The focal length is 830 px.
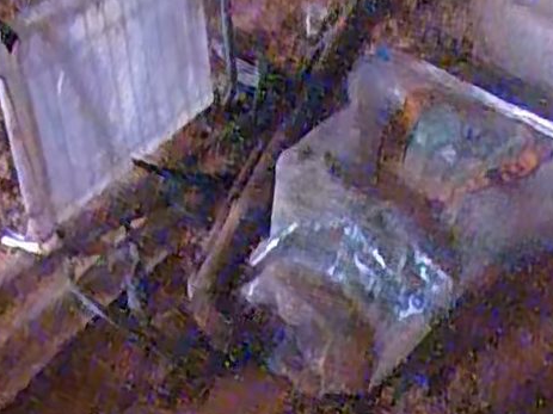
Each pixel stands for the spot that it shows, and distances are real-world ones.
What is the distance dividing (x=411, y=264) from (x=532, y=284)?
104 millimetres

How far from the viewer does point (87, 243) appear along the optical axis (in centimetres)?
80.6

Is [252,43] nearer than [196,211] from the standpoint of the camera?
No

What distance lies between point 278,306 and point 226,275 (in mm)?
61

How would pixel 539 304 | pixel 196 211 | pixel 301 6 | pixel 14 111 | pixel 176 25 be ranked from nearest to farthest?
1. pixel 539 304
2. pixel 14 111
3. pixel 196 211
4. pixel 176 25
5. pixel 301 6

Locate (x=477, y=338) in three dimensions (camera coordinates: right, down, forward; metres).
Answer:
(0.163, 0.106, 0.664)

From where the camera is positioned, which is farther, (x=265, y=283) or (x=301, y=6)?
(x=301, y=6)

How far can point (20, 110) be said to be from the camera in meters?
0.759

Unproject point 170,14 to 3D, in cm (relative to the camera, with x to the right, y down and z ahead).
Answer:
(-12.1, -22.0, 95.2)

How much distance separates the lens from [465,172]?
2.552 ft

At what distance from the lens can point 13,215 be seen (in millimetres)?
806

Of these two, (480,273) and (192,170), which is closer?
(480,273)

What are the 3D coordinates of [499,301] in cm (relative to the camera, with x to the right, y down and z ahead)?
(18.2, 7.7, 66.9)

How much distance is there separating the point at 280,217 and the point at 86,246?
0.189 m

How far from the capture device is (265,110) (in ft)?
3.338

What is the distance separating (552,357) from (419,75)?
35.1cm

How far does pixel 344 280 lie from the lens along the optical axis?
72.4cm

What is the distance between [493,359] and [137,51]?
508mm

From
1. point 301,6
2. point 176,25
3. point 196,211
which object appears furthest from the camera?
point 301,6

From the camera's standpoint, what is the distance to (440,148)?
31.77 inches

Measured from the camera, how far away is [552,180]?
76.2 cm

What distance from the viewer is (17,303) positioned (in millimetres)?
814

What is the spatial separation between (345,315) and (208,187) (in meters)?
0.246
